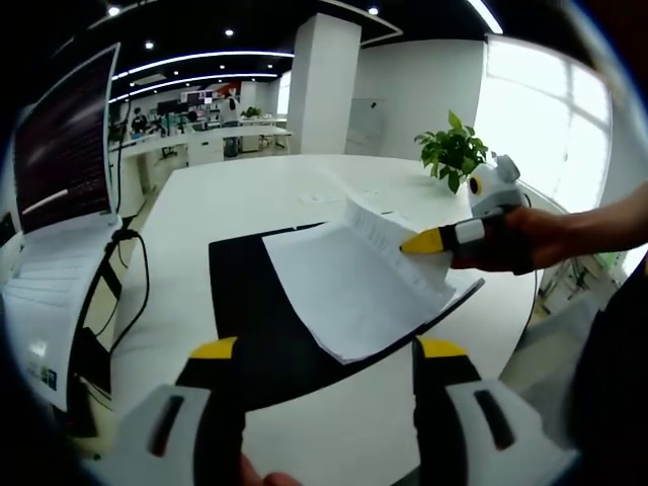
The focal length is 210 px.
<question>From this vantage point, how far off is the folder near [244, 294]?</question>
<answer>approximately 30 centimeters</answer>
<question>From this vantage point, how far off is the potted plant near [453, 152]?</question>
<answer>approximately 77 centimeters</answer>
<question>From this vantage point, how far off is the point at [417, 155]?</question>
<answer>approximately 260 centimeters</answer>
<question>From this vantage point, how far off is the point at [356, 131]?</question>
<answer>approximately 337 centimeters</answer>
